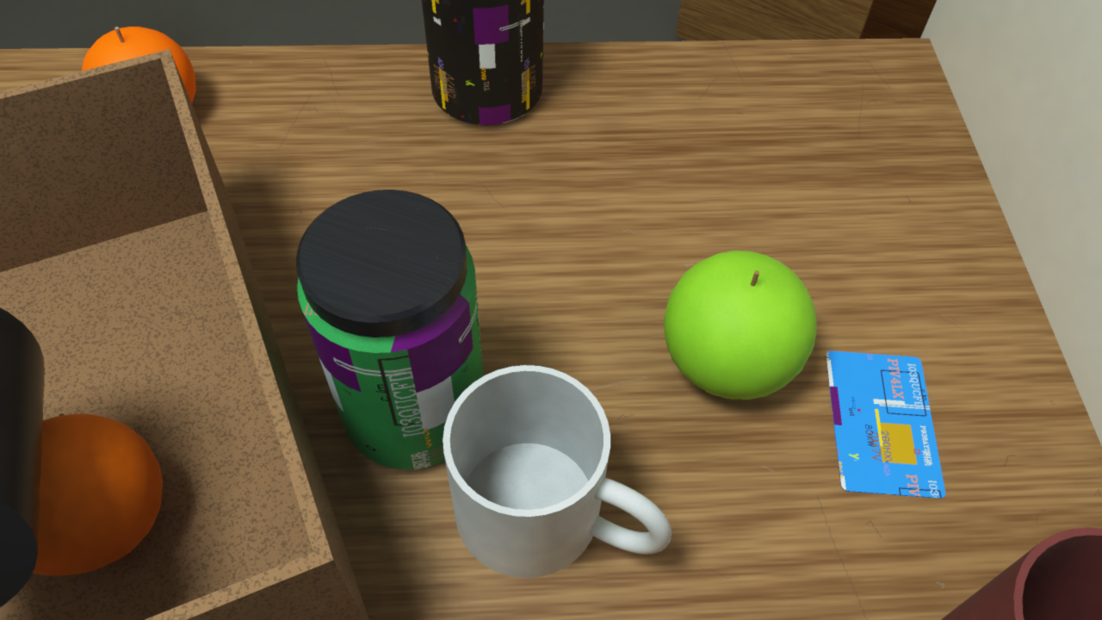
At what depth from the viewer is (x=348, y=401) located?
427 millimetres

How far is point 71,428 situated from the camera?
40.8 cm

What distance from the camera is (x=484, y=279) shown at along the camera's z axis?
1.805 feet

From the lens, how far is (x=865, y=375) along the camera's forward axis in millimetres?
517

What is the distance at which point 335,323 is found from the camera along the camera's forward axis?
0.374 metres

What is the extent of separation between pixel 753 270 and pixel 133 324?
34.7cm

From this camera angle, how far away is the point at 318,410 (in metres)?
0.498

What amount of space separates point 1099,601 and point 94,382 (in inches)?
19.68

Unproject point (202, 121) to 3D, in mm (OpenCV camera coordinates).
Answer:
(-236, -127, 620)

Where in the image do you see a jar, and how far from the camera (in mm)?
(392, 319), 367 mm

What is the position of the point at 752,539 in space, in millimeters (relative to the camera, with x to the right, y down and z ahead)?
(102, 116, 462)

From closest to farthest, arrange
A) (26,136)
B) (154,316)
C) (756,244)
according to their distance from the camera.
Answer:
(26,136), (154,316), (756,244)

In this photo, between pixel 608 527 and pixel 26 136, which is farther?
pixel 26 136

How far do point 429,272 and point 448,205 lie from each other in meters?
0.211

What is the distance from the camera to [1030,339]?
0.534 meters

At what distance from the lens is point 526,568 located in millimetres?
437

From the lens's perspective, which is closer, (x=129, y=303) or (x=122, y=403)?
(x=122, y=403)

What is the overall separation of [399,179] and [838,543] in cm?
34.3
